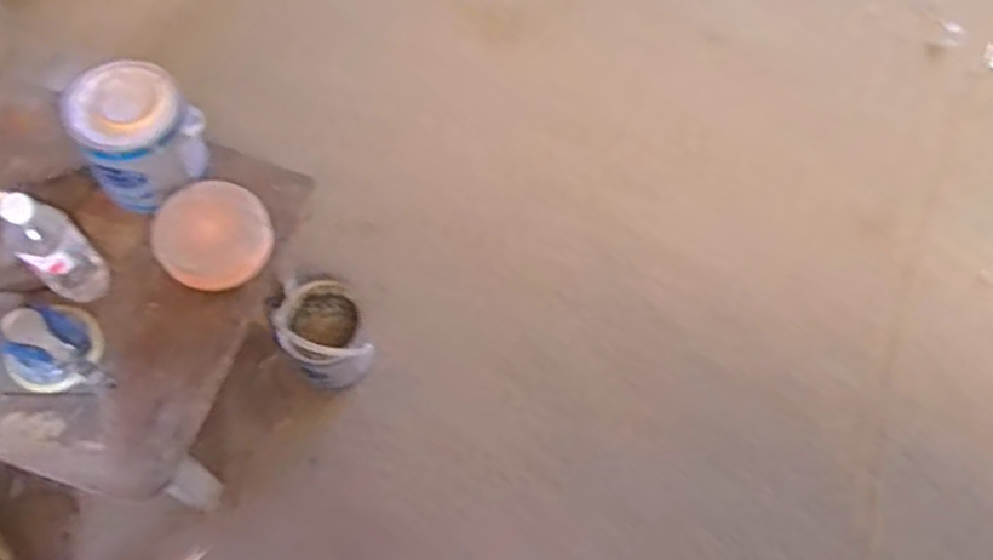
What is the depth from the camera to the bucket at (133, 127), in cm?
116.6
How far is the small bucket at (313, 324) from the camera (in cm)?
150.4
